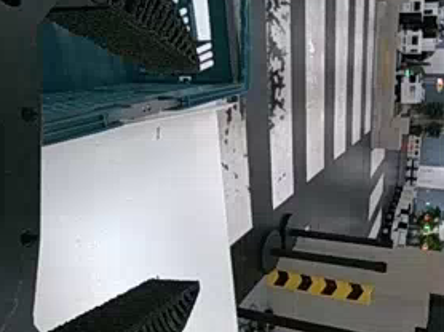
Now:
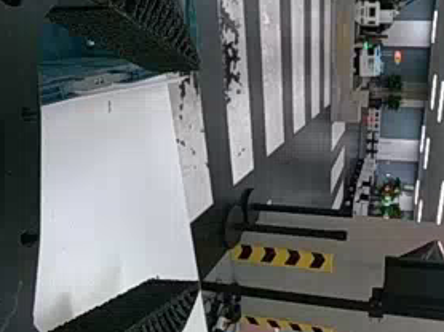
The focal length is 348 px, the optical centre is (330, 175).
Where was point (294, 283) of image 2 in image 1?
[330, 315]
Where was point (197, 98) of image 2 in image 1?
[242, 123]
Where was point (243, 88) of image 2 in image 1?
[287, 114]
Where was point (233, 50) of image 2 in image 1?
[279, 77]
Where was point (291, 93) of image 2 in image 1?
[333, 119]
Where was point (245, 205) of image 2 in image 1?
[283, 230]
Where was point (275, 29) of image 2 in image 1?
[320, 57]
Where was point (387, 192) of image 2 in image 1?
[426, 221]
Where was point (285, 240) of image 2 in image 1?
[322, 268]
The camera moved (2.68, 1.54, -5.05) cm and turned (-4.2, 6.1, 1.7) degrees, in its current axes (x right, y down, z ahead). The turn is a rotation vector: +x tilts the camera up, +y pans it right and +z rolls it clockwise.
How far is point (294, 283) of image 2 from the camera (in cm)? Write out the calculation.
Match in image 1: (330, 315)
Lens distortion: small
Corrected for the turn = (330, 315) rotated by (4.2, -6.1, -1.7) degrees = (297, 287)
Shift in y = 287 − 283 = 4 px, too small to triangulate
Estimated depth ≈ 265.2 cm
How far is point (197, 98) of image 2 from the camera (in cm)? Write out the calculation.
Match in image 1: (242, 123)
Lens distortion: small
Corrected for the turn = (242, 123) rotated by (4.2, -6.1, -1.7) degrees = (198, 98)
Shift in x = 198 − 197 = 1 px, too small to triangulate
Estimated depth ≈ 205.1 cm
